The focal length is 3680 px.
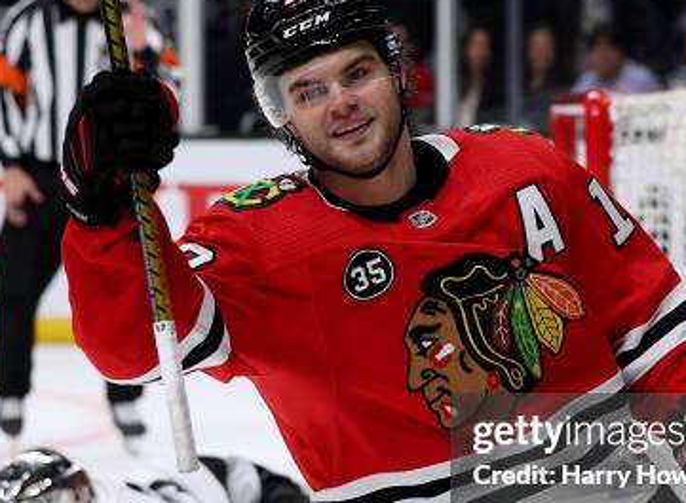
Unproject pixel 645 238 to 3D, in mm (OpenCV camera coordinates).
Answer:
(297, -13, 3622)

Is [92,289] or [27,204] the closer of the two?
[92,289]

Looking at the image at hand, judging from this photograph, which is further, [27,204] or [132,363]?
[27,204]

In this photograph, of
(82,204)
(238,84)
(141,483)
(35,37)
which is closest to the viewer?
(82,204)

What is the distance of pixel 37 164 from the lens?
31.0 ft

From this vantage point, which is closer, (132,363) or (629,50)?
(132,363)

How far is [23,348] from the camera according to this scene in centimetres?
930

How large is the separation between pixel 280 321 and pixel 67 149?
27 cm

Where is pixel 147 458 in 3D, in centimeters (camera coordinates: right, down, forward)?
(-49, 52, 925)

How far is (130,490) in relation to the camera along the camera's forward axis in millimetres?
5922

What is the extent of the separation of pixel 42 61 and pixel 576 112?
9.52ft

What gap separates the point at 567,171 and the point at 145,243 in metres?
0.53

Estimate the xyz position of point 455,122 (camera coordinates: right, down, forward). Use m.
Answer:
(0.41, -0.48, 13.58)

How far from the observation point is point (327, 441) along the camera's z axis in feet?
11.1

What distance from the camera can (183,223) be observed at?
1269 cm

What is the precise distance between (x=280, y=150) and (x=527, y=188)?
29.8ft

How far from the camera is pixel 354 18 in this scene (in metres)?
3.46

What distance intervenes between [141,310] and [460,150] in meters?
0.48

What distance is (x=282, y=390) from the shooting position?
11.2ft

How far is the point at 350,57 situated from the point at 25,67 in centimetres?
597

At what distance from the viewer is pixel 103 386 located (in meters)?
10.9

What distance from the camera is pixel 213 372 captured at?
3.44 m

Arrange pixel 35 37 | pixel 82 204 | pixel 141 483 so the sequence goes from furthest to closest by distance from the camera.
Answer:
pixel 35 37
pixel 141 483
pixel 82 204
